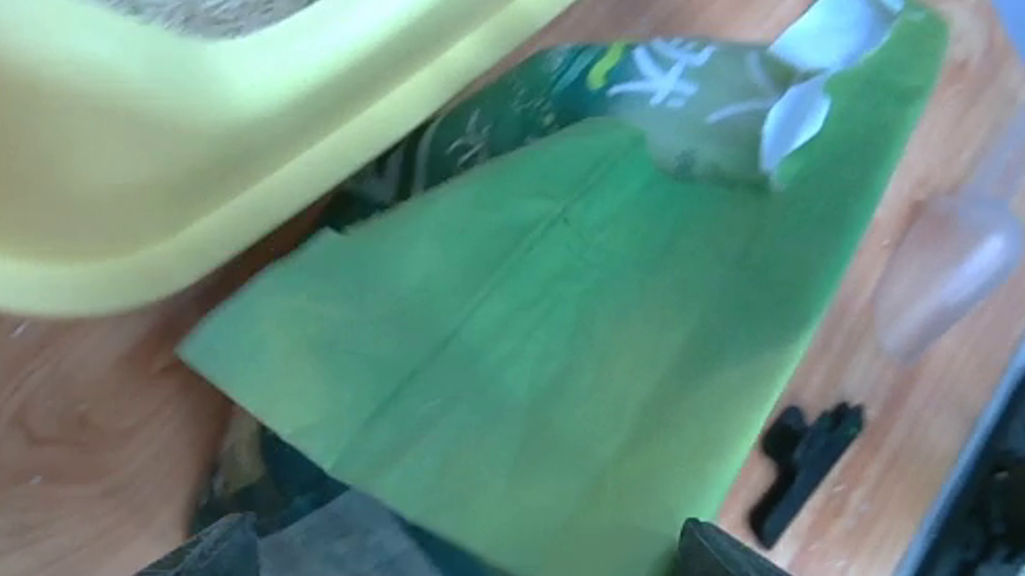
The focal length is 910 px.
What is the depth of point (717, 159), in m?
0.223
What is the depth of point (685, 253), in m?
0.207
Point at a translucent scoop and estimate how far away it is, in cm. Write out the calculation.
Location: (957, 251)
Edge pixels: (950, 193), (1019, 259)
Span in pixels = sqrt((1019 - 950)^2 + (259 - 193)^2) = 95 px
True span: about 5.5 cm
Depth = focal length * true span / span in pixels = 910 * 5.5 / 95 = 52.7 cm
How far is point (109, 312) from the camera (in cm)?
22.5
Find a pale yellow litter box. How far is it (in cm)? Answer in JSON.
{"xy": [49, 151], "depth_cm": 17.2}
